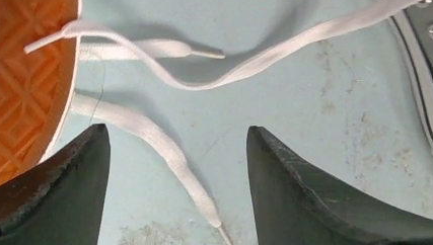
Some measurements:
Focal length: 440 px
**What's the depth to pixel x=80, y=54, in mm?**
209

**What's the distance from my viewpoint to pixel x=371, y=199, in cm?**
9

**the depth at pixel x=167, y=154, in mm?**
224

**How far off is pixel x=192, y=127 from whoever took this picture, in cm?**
23

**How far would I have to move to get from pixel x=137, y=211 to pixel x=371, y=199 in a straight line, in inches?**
7

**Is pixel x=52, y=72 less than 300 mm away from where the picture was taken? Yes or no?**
Yes

